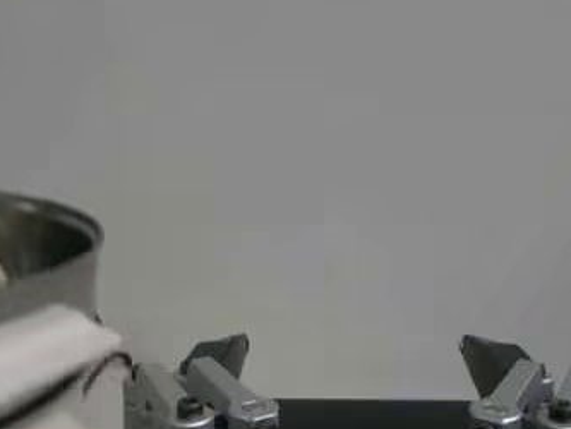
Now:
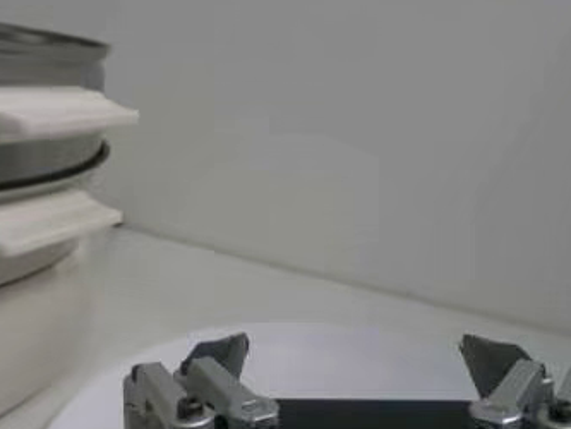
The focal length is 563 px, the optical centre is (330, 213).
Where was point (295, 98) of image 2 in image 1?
[308, 241]
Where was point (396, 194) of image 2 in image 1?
[418, 343]
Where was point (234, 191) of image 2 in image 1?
[247, 334]
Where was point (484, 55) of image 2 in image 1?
[506, 199]
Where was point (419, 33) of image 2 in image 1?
[435, 176]
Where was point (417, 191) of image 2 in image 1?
[441, 339]
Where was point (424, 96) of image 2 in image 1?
[444, 241]
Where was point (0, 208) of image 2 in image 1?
out of view
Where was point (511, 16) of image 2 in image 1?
[533, 159]
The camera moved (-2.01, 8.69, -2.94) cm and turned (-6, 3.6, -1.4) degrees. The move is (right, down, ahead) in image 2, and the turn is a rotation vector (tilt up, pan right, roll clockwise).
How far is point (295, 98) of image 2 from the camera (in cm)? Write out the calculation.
Same point in image 1: (308, 241)
Lens distortion: small
Without the rotation = (308, 241) rotated by (6, -3.6, 1.4) degrees = (272, 181)
Disparity in y = 181 - 98 = 83 px
Pixels from centre = 181 - 213 = -32 px
Depth = (focal length * move down - pixels from centre * move ahead) / disparity = (563 * 8.69 - (-32) * (-2.94)) / 83 = (4892.47 - 94.08) / 83 = 4798.39 / 83 = 57.8 cm
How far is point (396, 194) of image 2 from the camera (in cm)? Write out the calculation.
Same point in image 1: (418, 343)
Lens distortion: small
Without the rotation = (418, 343) rotated by (6, -3.6, 1.4) degrees = (378, 283)
Disparity in y = 283 - 194 = 89 px
Pixels from centre = 283 - 213 = 70 px
Depth = (focal length * move down - pixels from centre * move ahead) / disparity = (563 * 8.69 - 70 * (-2.94)) / 89 = (4892.47 - (-205.8)) / 89 = 5098.27 / 89 = 57.3 cm
